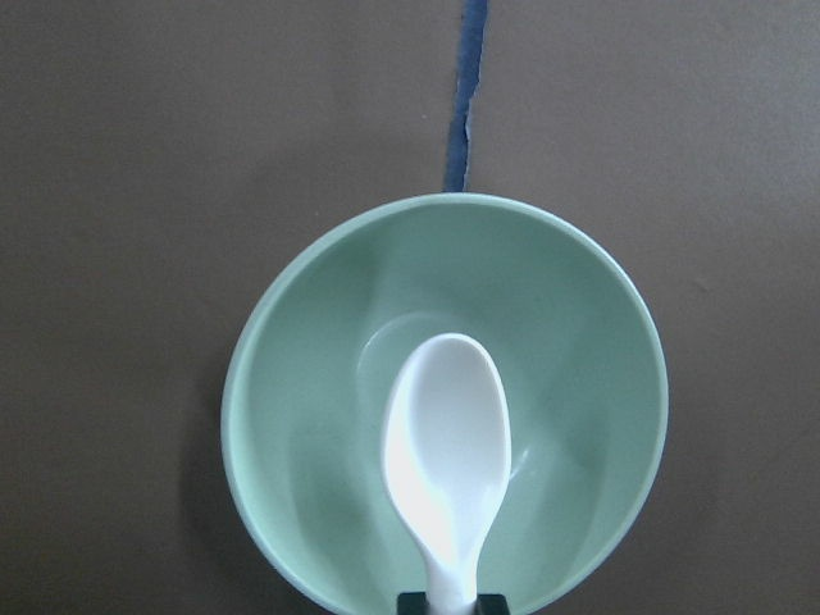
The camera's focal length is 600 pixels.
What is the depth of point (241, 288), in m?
0.221
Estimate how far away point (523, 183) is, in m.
0.230
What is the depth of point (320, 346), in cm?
20.8
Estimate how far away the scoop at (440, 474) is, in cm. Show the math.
Actual span ≈ 3.5 cm
Opposite edges: (382, 474), (509, 474)
Span in the image = 509 - 382 = 127 px
Depth = focal length · actual span / span in the image = 600 · 3.5 / 127 = 16.5 cm
